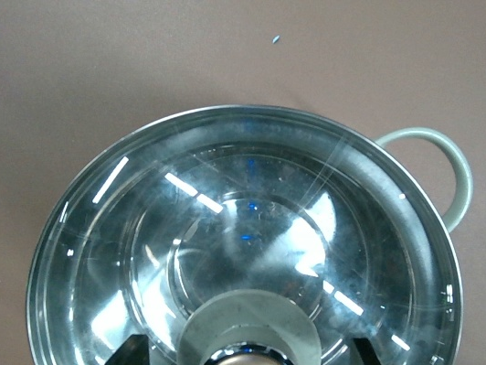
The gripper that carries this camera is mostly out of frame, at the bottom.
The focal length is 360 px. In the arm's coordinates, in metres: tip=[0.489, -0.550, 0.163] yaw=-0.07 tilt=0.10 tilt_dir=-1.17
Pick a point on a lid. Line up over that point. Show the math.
Lid: at (217, 200)
Going straight down, the gripper lands at: (250, 357)
Offset right in the picture ≈ -0.022 m
Offset up in the picture ≈ 0.062 m
Picture right, in the arm's axes = (cos(yaw), sin(yaw)) = (cos(-0.07), sin(-0.07)) = (0.998, -0.070)
Picture up, in the arm's axes = (-sin(yaw), cos(yaw)) = (0.070, 0.998)
Move = offset right × picture right + offset up × picture up = -0.022 × (0.998, -0.070) + 0.062 × (0.070, 0.998) = (-0.018, 0.063) m
New position = tip + move = (0.489, -0.550) + (-0.018, 0.063) = (0.471, -0.487) m
Length of the move = √((-0.018)² + 0.063²) = 0.066 m
Lined up before the move (within 0.02 m)? 0.066 ≥ 0.02, so no
